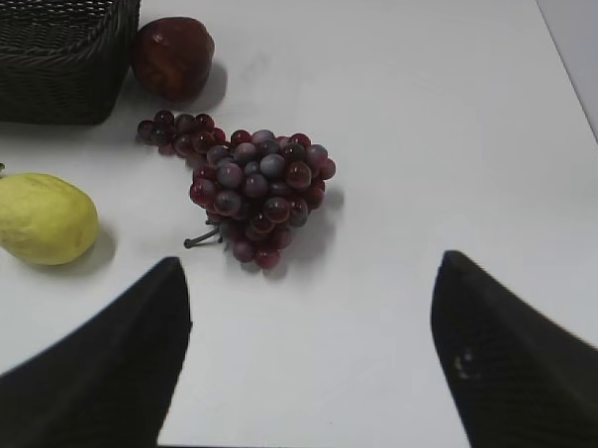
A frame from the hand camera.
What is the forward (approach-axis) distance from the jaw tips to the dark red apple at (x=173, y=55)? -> Approximately 340 mm.
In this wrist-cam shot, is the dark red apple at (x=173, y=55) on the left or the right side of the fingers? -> Left.
